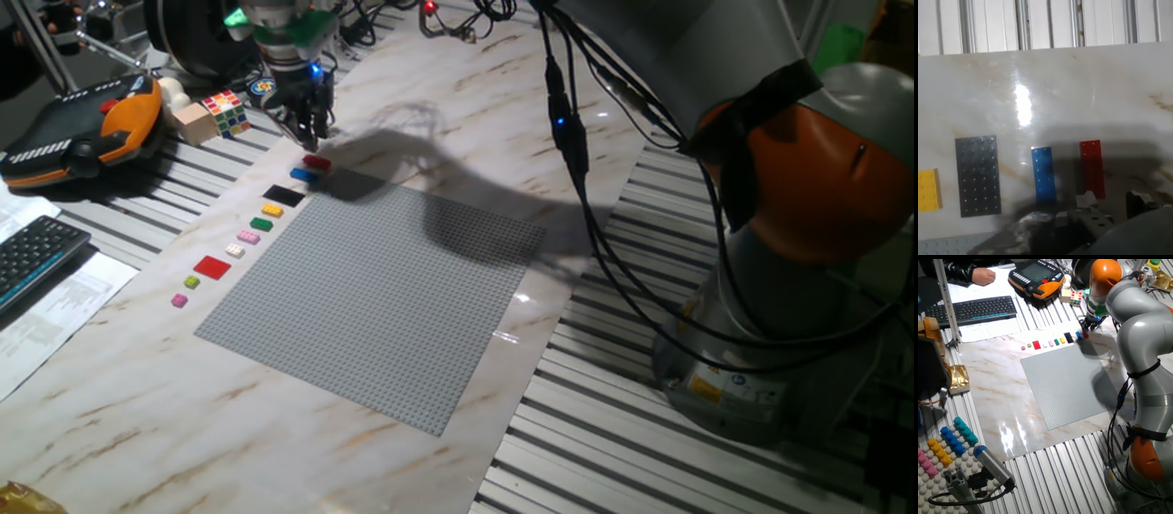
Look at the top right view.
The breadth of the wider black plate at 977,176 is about 3.3 centimetres.
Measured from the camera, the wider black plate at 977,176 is 26.0 centimetres away.
